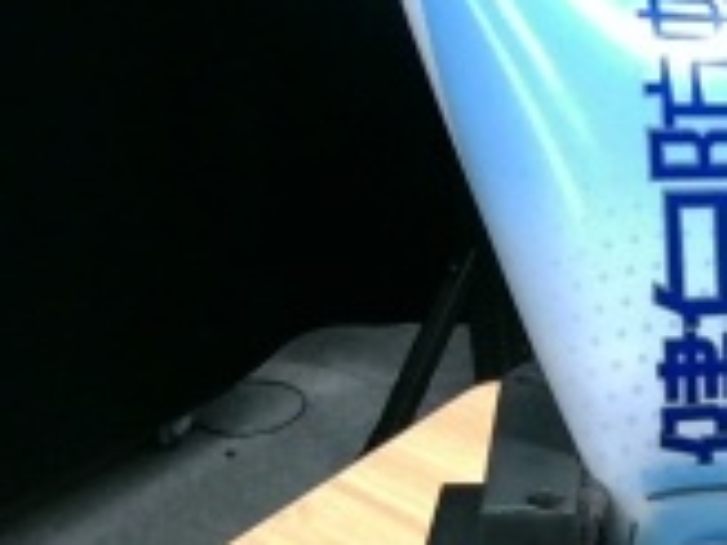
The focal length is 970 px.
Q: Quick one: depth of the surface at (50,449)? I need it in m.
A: 1.49 m.
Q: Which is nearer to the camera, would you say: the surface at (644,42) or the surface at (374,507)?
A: The surface at (644,42).
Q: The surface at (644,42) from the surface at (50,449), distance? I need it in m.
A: 1.51 m.
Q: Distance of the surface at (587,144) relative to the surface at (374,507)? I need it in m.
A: 0.45 m.
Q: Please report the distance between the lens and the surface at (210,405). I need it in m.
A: 1.80 m.
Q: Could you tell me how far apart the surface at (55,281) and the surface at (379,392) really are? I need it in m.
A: 0.58 m.
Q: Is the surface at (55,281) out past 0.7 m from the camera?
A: Yes.
